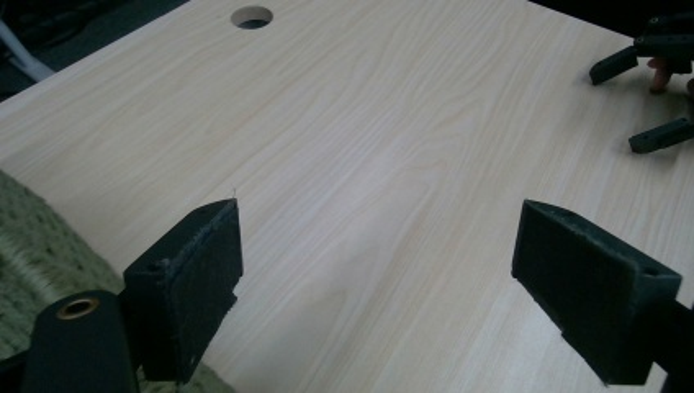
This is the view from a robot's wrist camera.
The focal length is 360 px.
| depth reading for the point at (382, 328) (inches) | 9.2 |
| the point at (61, 40) depth (from camera) (inches) | 56.3 |
| the point at (341, 140) depth estimate (inches) | 12.6 |
